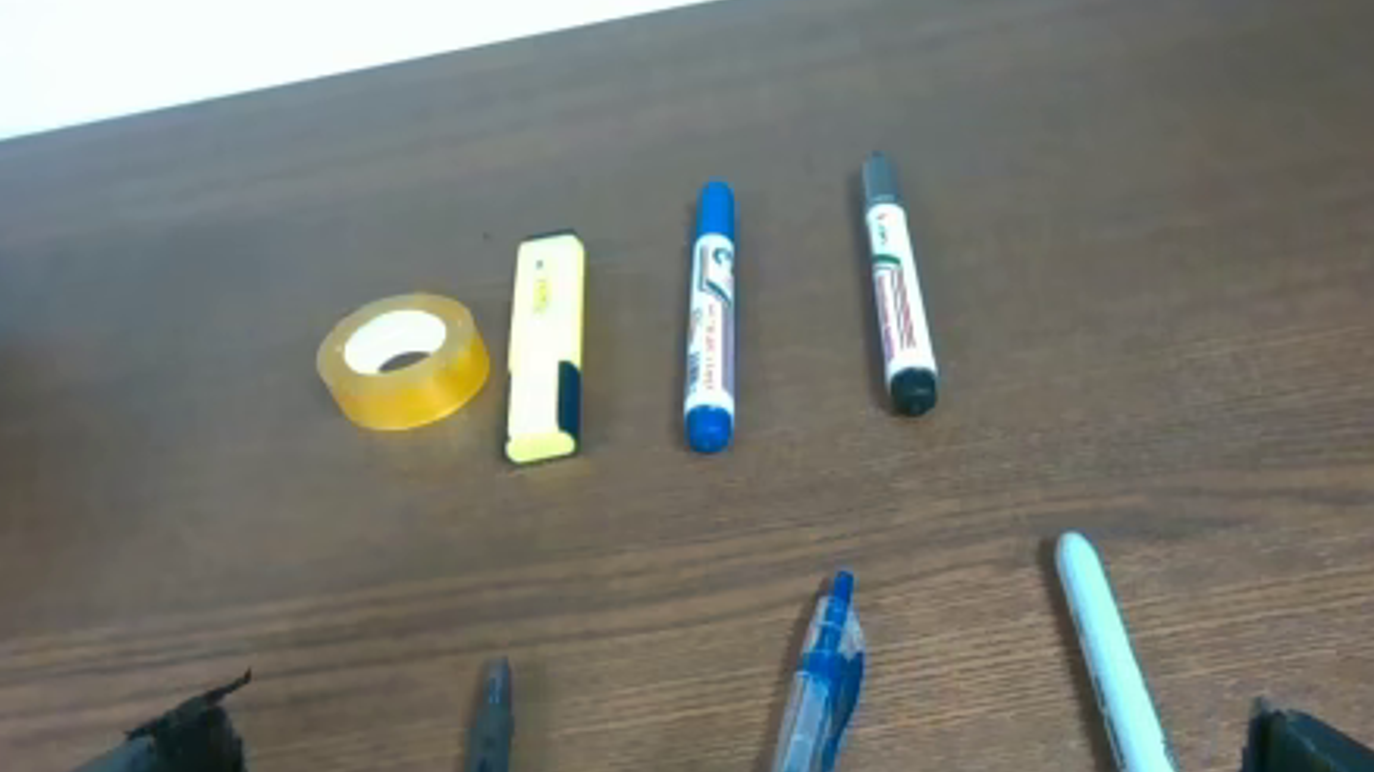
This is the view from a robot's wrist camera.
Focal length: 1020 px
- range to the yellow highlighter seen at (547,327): 14.1in
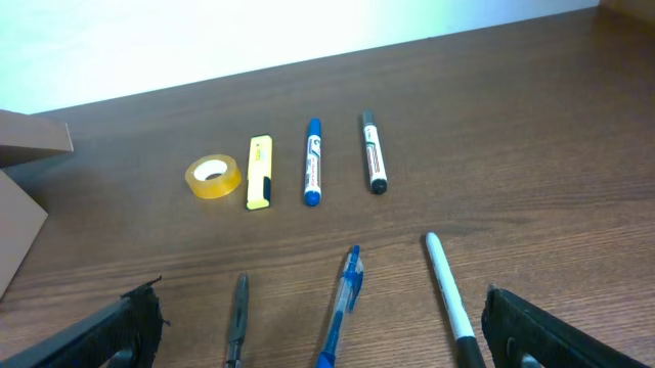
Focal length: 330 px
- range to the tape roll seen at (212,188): 13.7in
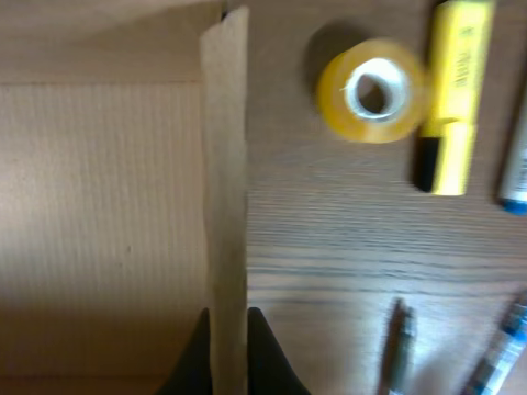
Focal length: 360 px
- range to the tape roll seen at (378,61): 7.6in
